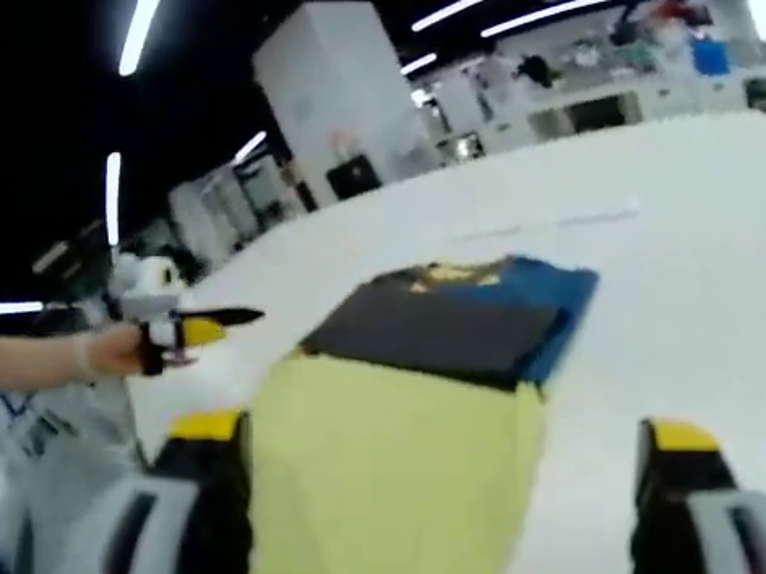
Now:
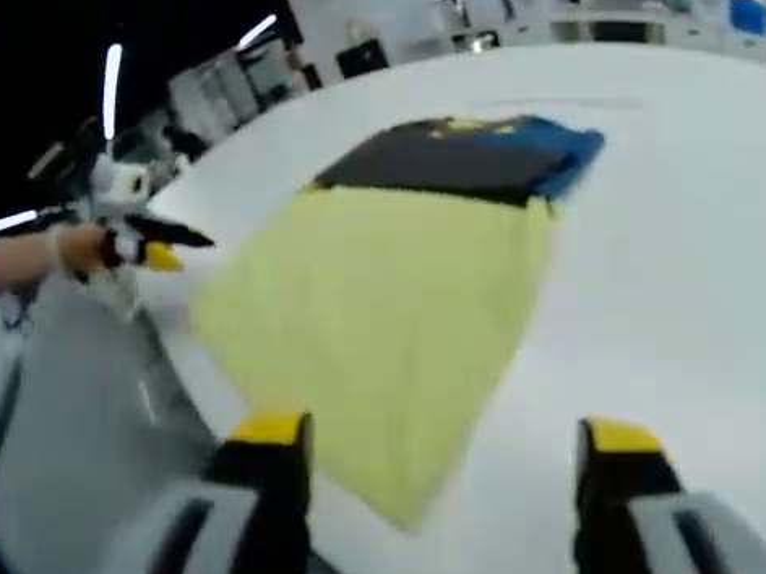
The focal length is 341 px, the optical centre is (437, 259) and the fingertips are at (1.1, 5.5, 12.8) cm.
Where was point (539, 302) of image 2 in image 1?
[534, 503]
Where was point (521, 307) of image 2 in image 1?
[513, 519]
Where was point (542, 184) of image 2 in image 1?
[531, 363]
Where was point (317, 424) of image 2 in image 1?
out of view
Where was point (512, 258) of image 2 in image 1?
[502, 462]
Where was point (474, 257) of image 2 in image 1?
[463, 461]
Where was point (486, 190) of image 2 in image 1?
[472, 374]
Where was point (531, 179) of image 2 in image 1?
[519, 358]
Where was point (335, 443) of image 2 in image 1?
out of view
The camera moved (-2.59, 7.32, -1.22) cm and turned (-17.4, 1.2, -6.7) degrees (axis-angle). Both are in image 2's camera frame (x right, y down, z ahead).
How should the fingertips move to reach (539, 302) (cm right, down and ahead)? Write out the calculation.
In image 1: (534, 503)
Lens distortion: too large to triangulate
Depth by eye ≈ 20.3 cm
Right of the camera ≈ 6.3 cm
Down from the camera ≈ 2.6 cm
Offset = (right, down, depth) - fingertips = (6.3, 2.6, 20.3) - (1.1, 5.5, 12.8) = (5.2, -2.9, 7.5) cm
Between the fingers? no
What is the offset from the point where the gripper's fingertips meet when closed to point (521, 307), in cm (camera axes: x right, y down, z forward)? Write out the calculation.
In image 1: (513, 519)
Lens distortion: too large to triangulate
Depth by eye ≈ 20.4 cm
Right of the camera ≈ 5.2 cm
Down from the camera ≈ 2.9 cm
Offset = (right, down, depth) - fingertips = (5.2, 2.9, 20.4) - (1.1, 5.5, 12.8) = (4.1, -2.6, 7.6) cm
Between the fingers? no
